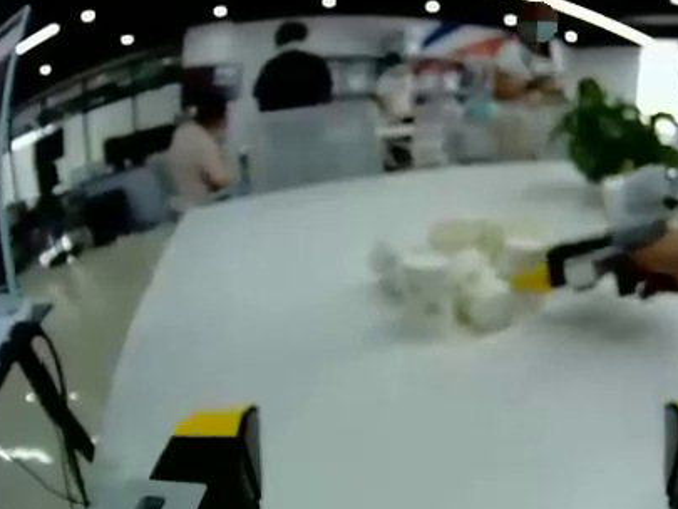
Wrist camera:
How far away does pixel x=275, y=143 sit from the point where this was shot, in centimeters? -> Around 113.2 cm.
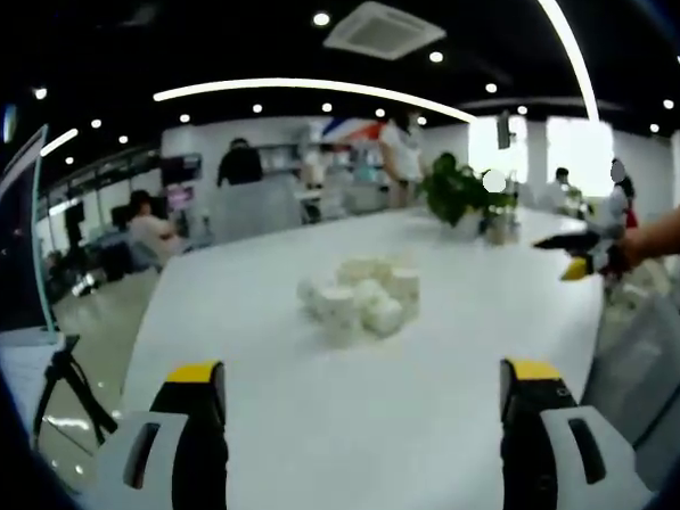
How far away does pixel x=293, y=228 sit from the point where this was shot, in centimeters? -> Around 119.8 cm.
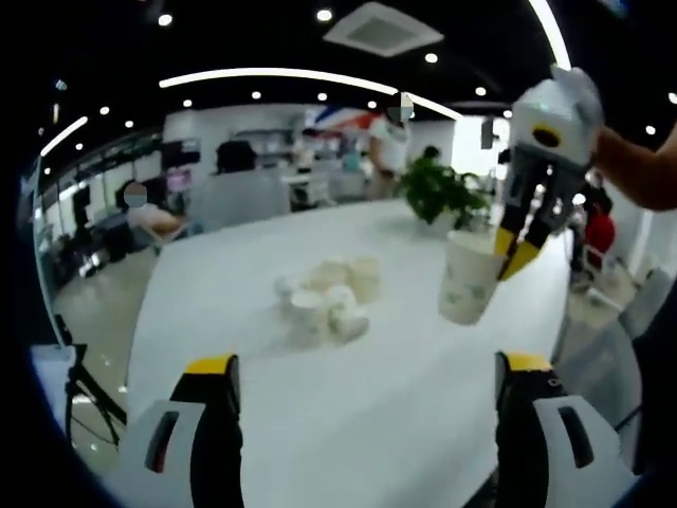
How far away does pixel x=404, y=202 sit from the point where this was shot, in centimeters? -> Around 146.4 cm.
